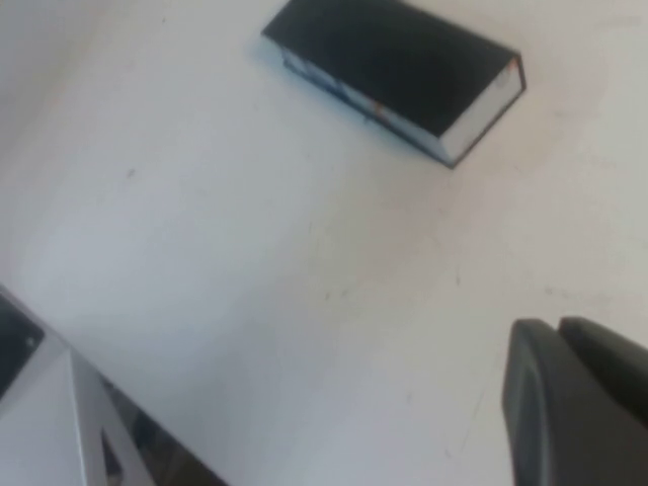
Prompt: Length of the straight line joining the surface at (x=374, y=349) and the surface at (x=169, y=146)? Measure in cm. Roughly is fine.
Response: roughly 25 cm

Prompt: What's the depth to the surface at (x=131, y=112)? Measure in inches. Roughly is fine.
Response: roughly 21 in

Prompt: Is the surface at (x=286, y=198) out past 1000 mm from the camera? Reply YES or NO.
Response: NO

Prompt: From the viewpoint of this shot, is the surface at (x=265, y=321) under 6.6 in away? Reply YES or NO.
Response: NO

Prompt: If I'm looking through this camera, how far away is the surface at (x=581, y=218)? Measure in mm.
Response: roughly 344 mm

